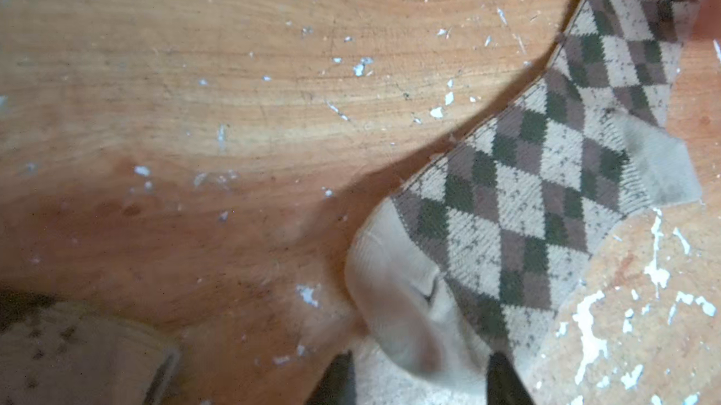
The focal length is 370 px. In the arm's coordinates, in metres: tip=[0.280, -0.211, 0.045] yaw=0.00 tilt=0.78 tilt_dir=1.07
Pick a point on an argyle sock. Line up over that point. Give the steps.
Argyle sock: at (469, 254)
Spot straight below the gripper: (383, 349)
Gap right in the image ≈ 0.031 m
Gap up in the image ≈ 0.027 m
Image right, in the arm's axes = (cos(yaw), sin(yaw)) = (cos(0.00), sin(0.00)) = (1.000, 0.000)
Image up, in the arm's axes = (-sin(yaw), cos(yaw)) = (0.000, 1.000)
Move = gap right * image right + gap up * image up = 0.031 * (1.000, 0.000) + 0.027 * (0.000, 1.000) = (0.031, 0.027) m
Target = tip + move = (0.280, -0.211) + (0.031, 0.027) = (0.311, -0.184) m
Distance to move = sqrt(0.031^2 + 0.027^2) = 0.041 m
Lined up before moving (within 0.02 m)? 0.041 >= 0.02, so no
